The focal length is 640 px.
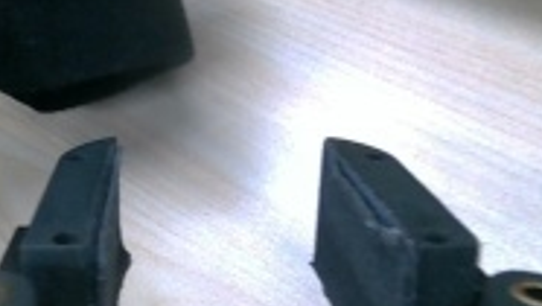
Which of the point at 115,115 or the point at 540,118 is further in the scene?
the point at 115,115

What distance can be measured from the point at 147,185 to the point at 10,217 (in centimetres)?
4.3

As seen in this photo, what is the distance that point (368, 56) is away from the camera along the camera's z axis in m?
0.161

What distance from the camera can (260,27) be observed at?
0.175 meters

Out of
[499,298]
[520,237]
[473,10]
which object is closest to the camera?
[499,298]

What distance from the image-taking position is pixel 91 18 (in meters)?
0.145

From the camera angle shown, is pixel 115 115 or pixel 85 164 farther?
pixel 115 115

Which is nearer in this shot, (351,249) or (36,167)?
(351,249)

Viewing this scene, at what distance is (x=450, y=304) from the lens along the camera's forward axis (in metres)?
0.074

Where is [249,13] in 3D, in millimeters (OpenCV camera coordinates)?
(-7, -39, 178)

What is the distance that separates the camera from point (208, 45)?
6.99 inches

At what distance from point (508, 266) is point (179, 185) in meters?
0.075

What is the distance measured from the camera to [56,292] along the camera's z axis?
0.224ft

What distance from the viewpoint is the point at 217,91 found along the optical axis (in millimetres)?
169

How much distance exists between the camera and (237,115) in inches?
6.47

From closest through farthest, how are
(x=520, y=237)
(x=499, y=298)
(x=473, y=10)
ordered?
(x=499, y=298) < (x=520, y=237) < (x=473, y=10)

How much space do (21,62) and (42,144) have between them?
4.0 centimetres

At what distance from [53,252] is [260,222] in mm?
84

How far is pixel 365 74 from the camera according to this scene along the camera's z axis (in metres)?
0.159

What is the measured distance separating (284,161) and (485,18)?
5.7 cm

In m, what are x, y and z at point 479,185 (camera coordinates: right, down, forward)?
(0.042, 0.007, 0.140)

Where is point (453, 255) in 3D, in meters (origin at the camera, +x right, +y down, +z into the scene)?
(0.019, 0.011, 0.072)

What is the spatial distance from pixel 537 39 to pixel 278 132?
60 mm
